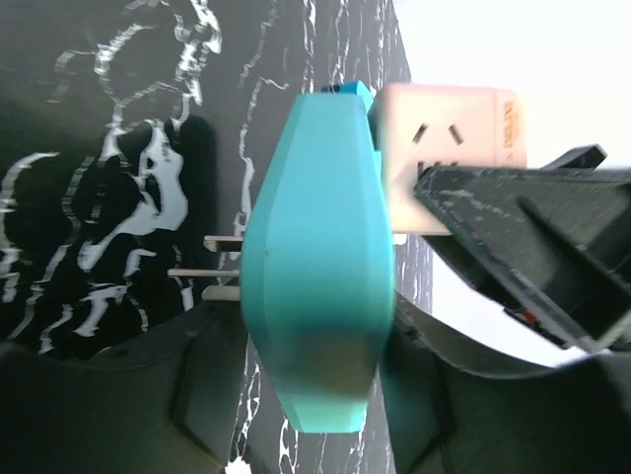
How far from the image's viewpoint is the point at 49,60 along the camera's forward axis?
4.06 inches

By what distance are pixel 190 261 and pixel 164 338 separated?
71mm

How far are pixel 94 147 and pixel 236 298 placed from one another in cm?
6.3

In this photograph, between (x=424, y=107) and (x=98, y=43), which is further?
(x=424, y=107)

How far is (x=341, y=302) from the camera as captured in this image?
83 mm

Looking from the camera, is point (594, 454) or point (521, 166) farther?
point (521, 166)

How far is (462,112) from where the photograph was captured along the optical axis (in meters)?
0.14

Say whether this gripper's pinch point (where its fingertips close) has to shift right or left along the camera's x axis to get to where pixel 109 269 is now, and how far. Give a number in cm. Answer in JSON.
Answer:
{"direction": "left", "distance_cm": 6.3}

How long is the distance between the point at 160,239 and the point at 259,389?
4.08 inches

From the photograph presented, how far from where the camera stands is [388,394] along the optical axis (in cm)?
11.4

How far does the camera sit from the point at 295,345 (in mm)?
88

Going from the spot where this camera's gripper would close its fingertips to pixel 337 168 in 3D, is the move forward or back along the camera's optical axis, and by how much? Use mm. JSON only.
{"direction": "back", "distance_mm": 44}

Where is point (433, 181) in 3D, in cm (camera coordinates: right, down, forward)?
(4.0, -2.0, 13.2)

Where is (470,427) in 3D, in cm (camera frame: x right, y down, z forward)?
(2.4, 2.9, 5.9)

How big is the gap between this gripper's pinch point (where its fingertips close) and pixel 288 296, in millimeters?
67

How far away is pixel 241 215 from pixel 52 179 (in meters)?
0.09

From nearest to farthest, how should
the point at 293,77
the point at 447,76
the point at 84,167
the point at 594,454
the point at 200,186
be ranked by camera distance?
1. the point at 594,454
2. the point at 84,167
3. the point at 200,186
4. the point at 293,77
5. the point at 447,76

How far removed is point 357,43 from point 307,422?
34.9cm

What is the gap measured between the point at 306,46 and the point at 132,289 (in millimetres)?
205

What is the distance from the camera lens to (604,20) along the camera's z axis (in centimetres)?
51.9

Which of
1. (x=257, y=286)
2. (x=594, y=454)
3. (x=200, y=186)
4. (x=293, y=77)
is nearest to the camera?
(x=594, y=454)

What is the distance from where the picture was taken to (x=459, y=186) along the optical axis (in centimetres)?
13.3

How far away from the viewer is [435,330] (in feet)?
0.31

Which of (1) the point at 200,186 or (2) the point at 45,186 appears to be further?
(1) the point at 200,186

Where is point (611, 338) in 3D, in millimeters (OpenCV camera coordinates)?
(97, 32, 125)

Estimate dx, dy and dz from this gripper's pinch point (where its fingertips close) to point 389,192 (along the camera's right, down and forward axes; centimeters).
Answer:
(2.9, -3.7, -0.8)

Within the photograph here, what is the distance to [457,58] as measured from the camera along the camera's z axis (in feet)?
2.04
